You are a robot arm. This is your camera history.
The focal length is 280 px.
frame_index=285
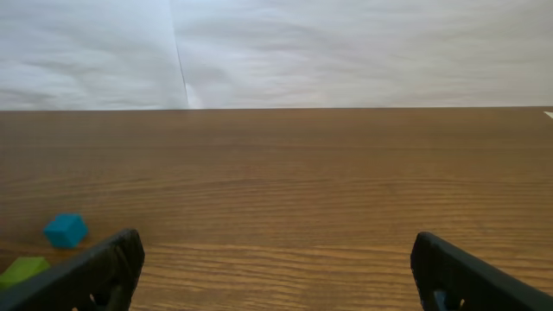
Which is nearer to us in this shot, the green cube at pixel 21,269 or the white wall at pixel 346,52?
the green cube
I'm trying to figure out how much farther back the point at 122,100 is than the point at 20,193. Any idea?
24.5 centimetres
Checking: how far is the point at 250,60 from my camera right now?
58.3 centimetres
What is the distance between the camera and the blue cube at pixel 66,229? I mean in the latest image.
31.0 centimetres
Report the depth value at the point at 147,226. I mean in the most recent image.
34.3 centimetres
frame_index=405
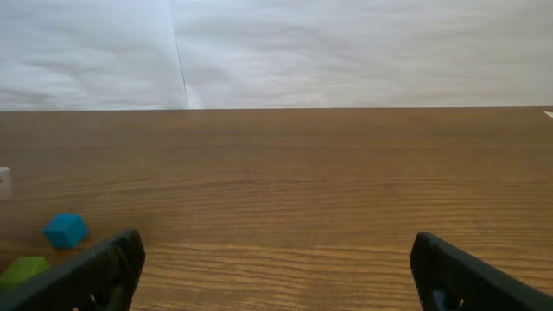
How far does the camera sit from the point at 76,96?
65.0 centimetres
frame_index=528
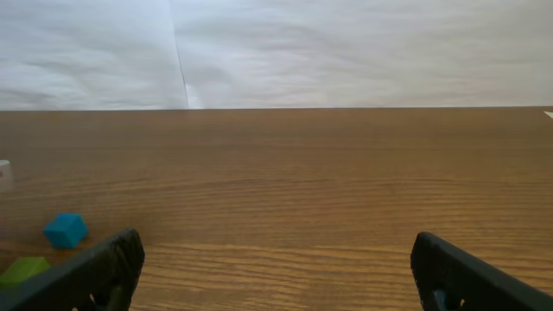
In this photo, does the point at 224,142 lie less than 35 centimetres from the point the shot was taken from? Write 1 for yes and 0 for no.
0
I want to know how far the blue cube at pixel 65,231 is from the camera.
30.8 centimetres
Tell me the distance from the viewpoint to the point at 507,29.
52.3 centimetres
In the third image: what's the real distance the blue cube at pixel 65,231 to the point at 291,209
25.8 centimetres
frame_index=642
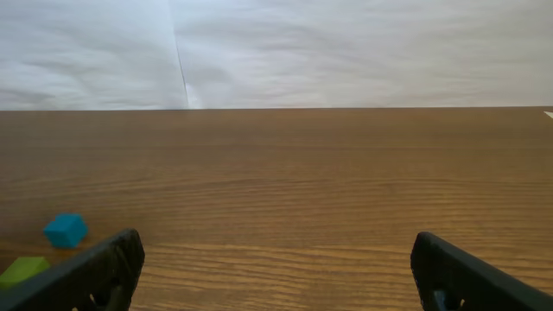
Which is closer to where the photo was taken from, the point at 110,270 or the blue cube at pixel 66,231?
the point at 110,270
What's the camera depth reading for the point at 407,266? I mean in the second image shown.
28.5 centimetres
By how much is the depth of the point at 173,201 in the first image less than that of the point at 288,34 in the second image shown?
17.0 centimetres
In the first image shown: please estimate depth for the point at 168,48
57.9 centimetres
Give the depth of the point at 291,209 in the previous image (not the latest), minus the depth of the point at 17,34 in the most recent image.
-21.8 centimetres
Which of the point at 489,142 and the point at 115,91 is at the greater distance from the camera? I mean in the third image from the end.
the point at 115,91
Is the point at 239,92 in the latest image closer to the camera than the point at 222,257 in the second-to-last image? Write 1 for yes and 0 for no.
0
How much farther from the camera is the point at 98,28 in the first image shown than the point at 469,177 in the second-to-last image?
16.0 centimetres
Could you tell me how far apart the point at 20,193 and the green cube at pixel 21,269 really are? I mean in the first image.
19.9 centimetres
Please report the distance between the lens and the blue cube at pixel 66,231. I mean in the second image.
30.9 centimetres
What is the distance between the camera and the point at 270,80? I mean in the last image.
60.4 centimetres
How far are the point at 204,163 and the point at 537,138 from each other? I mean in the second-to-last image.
57.4 centimetres
